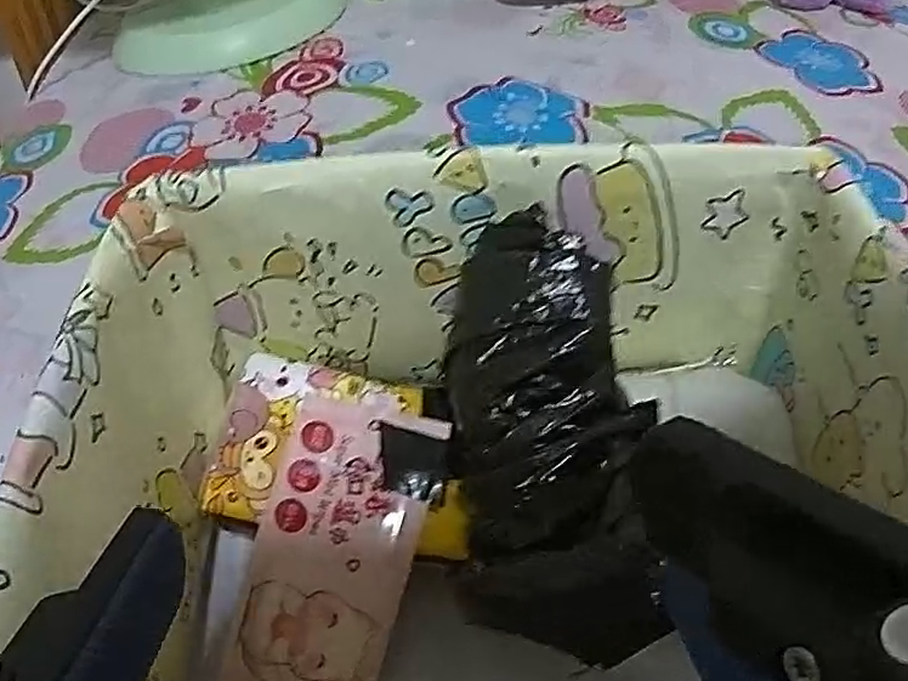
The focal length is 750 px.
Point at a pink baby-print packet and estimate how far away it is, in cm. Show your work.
Location: (317, 567)
Opposite edges: (251, 555), (401, 597)
Size in the image = √((401 − 251)² + (597 − 555)²) = 156 px
Actual size ≈ 3.9 cm
Distance from the camera = focal length × actual size / size in the image = 750 × 3.9 / 156 = 18.8 cm
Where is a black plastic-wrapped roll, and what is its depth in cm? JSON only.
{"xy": [535, 397], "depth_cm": 17.0}
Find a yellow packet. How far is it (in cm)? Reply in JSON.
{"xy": [272, 430], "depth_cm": 19.9}
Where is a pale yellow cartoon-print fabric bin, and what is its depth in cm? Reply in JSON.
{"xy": [657, 191], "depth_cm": 18.6}
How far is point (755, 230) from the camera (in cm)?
19.3
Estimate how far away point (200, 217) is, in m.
0.192
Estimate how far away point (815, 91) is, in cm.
38.8
